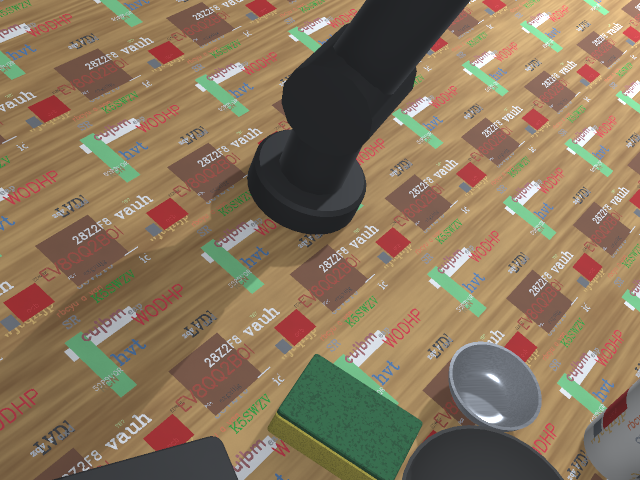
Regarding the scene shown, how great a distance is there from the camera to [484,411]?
83.7cm

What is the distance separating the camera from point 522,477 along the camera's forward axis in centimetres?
78.3

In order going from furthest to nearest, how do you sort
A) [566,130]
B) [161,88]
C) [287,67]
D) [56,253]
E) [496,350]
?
1. [566,130]
2. [287,67]
3. [161,88]
4. [496,350]
5. [56,253]

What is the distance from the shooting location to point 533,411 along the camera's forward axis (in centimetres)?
82.8

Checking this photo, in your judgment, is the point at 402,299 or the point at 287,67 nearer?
the point at 402,299

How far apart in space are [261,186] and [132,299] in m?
0.173

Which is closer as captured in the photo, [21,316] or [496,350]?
[21,316]

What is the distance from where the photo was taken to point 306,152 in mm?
863

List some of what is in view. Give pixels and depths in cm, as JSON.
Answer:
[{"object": "bowl", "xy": [494, 387], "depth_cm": 85.9}]

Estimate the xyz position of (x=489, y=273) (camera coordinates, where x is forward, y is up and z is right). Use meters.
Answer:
(0.956, -0.034, 0.173)

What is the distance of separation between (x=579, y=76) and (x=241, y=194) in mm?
562

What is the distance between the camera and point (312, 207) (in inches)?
34.82

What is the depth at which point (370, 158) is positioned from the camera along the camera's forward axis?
1.008 m

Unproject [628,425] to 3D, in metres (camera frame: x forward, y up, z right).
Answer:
(0.793, -0.157, 0.261)

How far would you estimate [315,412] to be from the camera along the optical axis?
743mm

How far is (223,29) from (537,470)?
1.946 feet

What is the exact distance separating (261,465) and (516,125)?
57.7 centimetres

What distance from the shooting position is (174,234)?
85.6 cm
